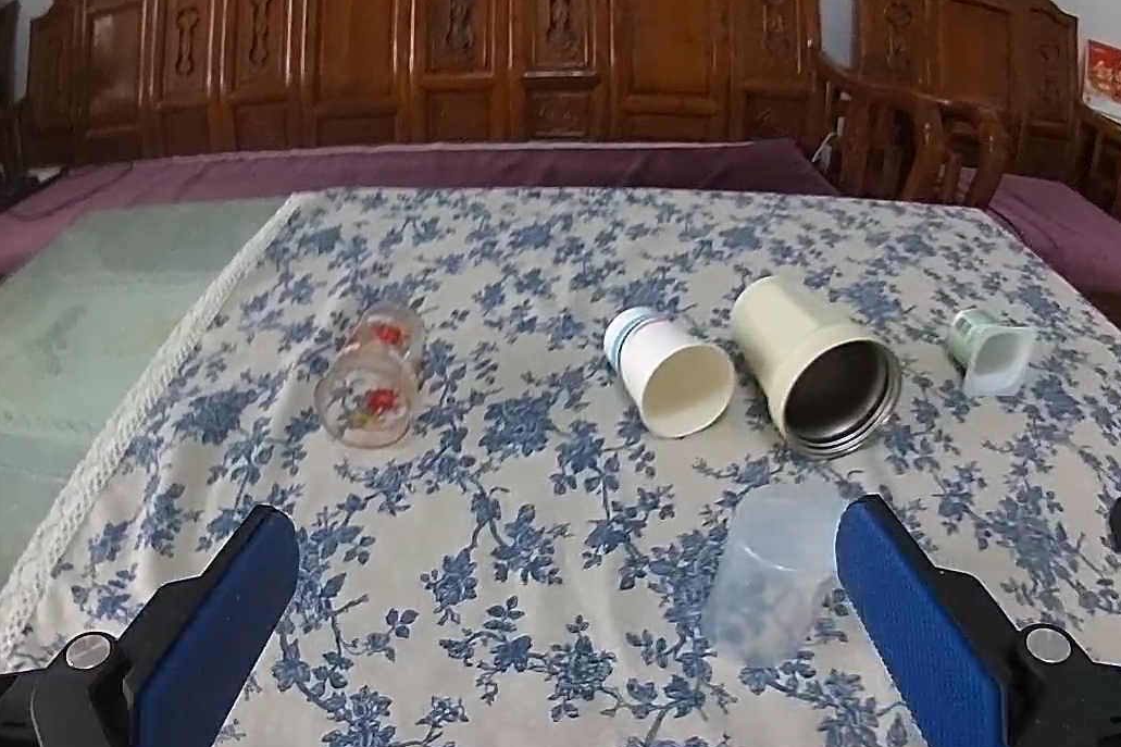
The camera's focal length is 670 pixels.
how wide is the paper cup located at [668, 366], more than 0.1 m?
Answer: No.
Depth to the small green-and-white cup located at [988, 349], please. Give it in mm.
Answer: Roughly 473 mm.
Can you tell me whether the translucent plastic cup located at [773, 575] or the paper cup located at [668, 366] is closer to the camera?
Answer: The translucent plastic cup.
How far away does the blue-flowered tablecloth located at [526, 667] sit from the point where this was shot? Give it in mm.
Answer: Roughly 295 mm.
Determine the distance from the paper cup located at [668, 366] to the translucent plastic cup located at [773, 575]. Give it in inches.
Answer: Roughly 7.3 in.
